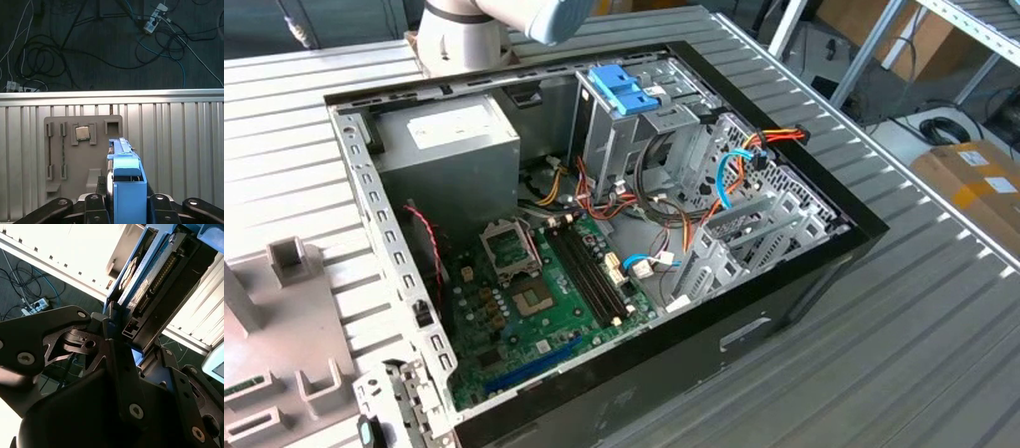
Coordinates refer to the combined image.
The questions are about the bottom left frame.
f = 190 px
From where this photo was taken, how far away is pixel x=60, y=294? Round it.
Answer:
approximately 143 centimeters
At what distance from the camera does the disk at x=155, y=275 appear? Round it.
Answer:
approximately 11 centimeters
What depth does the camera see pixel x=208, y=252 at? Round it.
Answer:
approximately 10 centimeters
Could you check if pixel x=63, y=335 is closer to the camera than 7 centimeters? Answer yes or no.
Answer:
no
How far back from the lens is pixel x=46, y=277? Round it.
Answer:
approximately 137 centimeters
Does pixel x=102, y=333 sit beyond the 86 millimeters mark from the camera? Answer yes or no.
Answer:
yes
